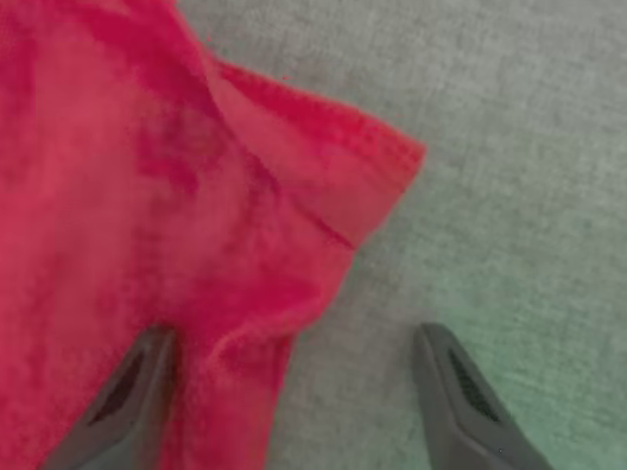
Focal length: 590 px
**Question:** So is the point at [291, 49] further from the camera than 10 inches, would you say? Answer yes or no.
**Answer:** no

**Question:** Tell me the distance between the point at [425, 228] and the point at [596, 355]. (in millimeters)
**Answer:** I get 46 millimeters.

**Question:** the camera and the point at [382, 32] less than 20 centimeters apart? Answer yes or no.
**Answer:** yes

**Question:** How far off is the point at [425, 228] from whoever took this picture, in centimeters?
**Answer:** Around 12.8 centimeters.

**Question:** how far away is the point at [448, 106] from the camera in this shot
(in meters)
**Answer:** Its depth is about 0.135 meters.

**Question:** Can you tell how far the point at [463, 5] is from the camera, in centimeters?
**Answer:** I'd estimate 13.9 centimeters.

